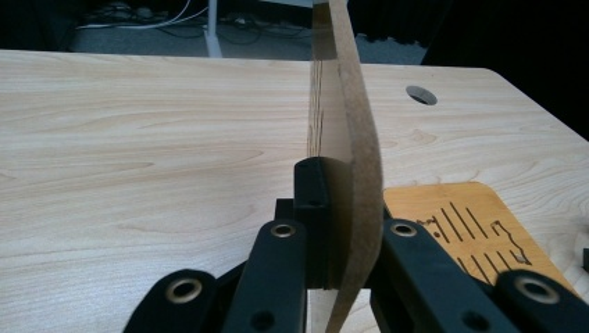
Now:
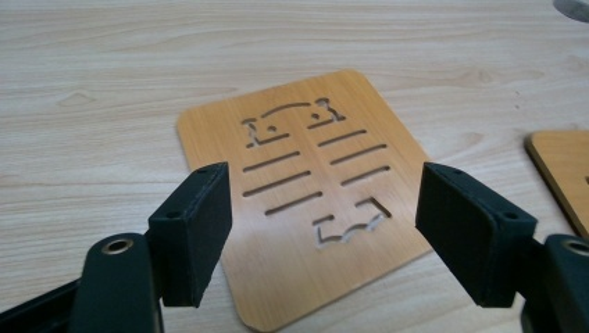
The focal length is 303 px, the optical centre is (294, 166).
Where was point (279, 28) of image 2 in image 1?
[193, 110]
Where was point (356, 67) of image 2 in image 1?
[255, 142]
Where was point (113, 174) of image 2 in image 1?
[30, 245]
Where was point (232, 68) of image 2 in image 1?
[150, 146]
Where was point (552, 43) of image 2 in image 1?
[403, 120]
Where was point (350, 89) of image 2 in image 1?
[250, 160]
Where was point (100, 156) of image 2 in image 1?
[18, 230]
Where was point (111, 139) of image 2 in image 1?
[30, 214]
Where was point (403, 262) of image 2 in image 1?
hidden
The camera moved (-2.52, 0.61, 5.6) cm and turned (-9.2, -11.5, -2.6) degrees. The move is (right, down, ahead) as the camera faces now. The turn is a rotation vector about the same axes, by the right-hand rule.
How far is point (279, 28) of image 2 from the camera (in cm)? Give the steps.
Match in image 1: (193, 110)
Lens distortion: small
Without the rotation = (193, 110) rotated by (9.2, 11.5, 2.6) degrees = (258, 58)
Parallax in y = 58 − 28 = 30 px
Pixels from centre = 58 − 166 = -108 px
Depth = (focal length × move down − pixels from centre × move ahead) ÷ parallax = (303 × 0.61 − (-108) × 5.6) ÷ 30 = (184.83 − (-604.8)) ÷ 30 = 789.63 ÷ 30 = 26.3 cm
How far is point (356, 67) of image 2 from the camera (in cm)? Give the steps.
Match in image 1: (255, 142)
Lens distortion: small
Without the rotation = (255, 142) rotated by (9.2, 11.5, 2.6) degrees = (318, 92)
Parallax in x = 318 − 356 = -38 px
Pixels from centre = 318 − 294 = 24 px
Depth = (focal length × move right − pixels from centre × move ahead) ÷ parallax = (303 × (-2.52) − 24 × 5.6) ÷ (-38) = (-763.56 − 134.4) ÷ (-38) = -897.96 ÷ (-38) = 23.6 cm
